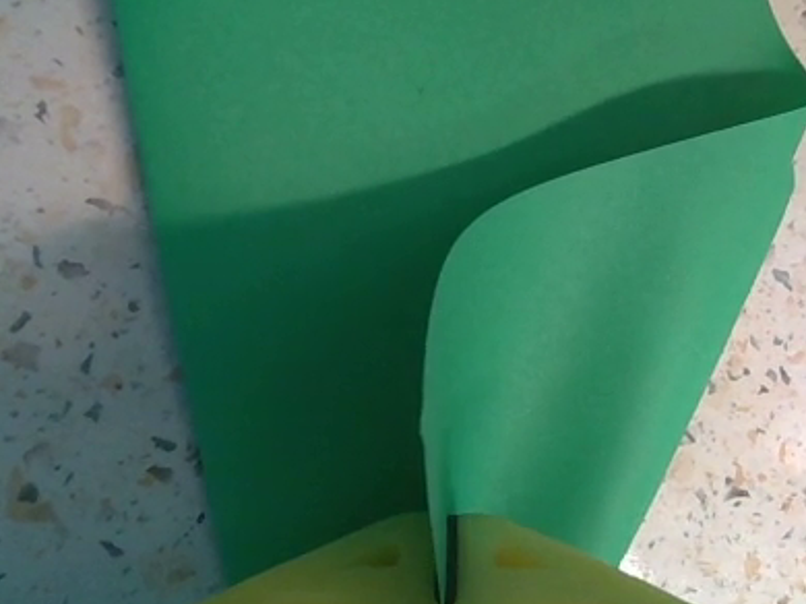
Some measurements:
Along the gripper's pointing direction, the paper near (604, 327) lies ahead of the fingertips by 0.021 metres.
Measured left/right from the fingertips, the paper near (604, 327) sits 0.020 metres right.
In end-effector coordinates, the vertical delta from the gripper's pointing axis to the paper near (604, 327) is 0.018 metres up.
